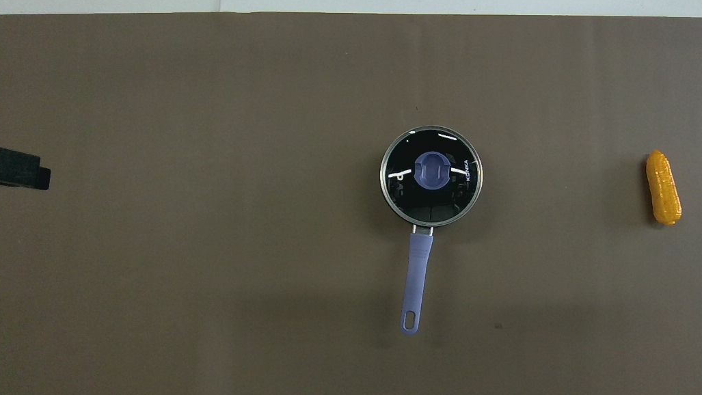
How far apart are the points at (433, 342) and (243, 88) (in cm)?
59.9
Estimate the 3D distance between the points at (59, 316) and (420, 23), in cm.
85.9
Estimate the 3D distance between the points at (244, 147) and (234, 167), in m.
0.040
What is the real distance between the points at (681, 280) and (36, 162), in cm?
95.6
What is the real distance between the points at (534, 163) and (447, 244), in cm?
22.8
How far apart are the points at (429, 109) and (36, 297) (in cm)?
79.5
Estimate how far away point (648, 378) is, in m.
0.843
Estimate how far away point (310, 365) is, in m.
0.834
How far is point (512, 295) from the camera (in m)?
0.855
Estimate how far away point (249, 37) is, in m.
0.924
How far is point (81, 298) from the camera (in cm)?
84.3
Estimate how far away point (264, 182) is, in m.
0.885
